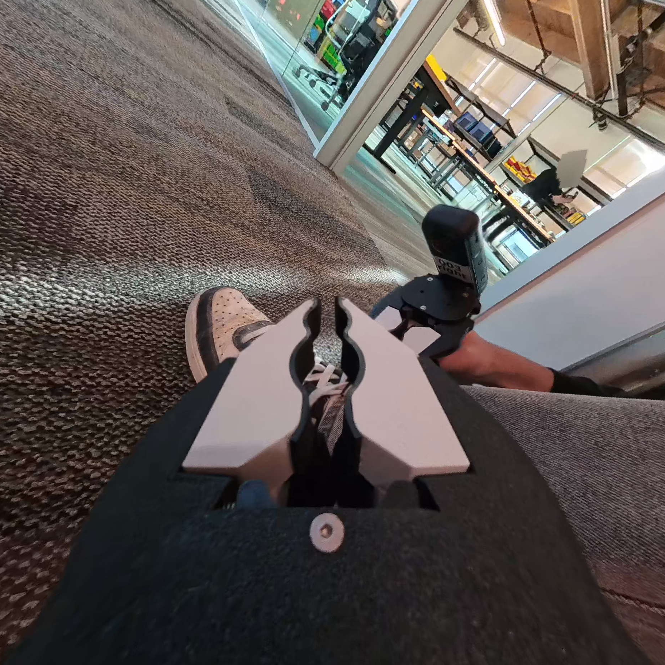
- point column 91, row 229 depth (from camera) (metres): 0.34
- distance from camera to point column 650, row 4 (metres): 3.57
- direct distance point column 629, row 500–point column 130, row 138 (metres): 0.72
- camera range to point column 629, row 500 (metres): 0.14
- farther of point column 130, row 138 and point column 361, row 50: point column 361, row 50
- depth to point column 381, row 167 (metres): 2.54
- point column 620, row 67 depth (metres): 4.09
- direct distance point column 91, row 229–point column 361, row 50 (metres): 2.69
